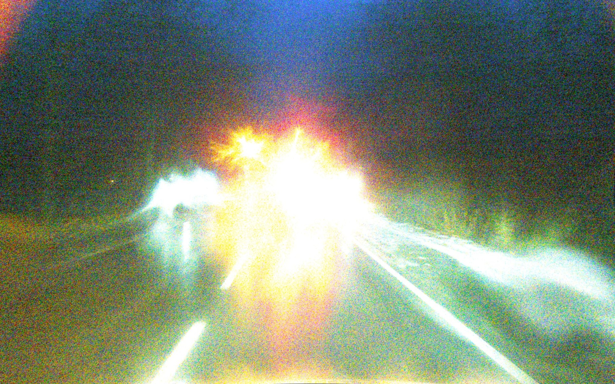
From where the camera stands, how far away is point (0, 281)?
8031 millimetres

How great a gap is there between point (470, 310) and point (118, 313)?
14.5 feet

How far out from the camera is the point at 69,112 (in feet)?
69.2

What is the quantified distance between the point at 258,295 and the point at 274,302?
293mm

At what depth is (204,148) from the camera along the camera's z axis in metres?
30.9

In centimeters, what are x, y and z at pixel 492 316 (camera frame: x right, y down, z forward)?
(220, 149, 633)

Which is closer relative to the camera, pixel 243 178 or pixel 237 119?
pixel 237 119

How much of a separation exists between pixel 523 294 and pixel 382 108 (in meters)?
33.6

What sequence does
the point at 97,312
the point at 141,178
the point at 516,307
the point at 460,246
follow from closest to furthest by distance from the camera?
the point at 97,312
the point at 516,307
the point at 460,246
the point at 141,178

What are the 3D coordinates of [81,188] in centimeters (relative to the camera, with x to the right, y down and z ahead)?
(-845, 1, 1893)

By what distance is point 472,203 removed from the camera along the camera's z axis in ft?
50.8

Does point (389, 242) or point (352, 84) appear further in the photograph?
point (352, 84)

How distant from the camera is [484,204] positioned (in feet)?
47.5

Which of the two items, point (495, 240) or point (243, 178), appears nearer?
point (495, 240)

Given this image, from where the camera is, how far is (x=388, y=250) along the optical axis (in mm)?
12369

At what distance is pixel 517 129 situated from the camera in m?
19.8

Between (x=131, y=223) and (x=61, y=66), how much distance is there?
5863 millimetres

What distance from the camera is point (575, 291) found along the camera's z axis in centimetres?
764

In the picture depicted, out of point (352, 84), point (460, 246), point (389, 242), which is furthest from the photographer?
point (352, 84)

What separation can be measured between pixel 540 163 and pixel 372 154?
71.7 feet

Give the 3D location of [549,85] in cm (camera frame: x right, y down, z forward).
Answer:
(870, -361, 1902)

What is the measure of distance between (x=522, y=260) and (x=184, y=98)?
93.3ft

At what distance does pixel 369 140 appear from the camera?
3852cm
